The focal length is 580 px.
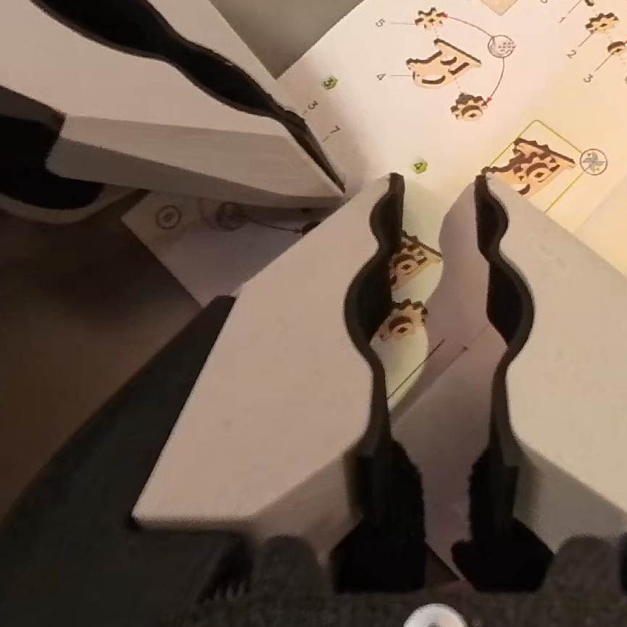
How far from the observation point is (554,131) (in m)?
0.144

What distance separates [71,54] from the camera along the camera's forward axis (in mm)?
109

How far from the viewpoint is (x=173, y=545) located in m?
0.069

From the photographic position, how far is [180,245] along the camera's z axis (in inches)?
6.39

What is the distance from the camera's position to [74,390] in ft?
0.532

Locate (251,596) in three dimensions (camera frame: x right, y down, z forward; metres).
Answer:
(-0.005, 0.026, 0.061)

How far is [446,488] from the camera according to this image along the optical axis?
0.138 meters

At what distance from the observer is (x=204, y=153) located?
12.1 cm

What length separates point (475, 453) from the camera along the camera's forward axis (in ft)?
0.451

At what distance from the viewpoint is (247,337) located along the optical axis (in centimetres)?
9.2
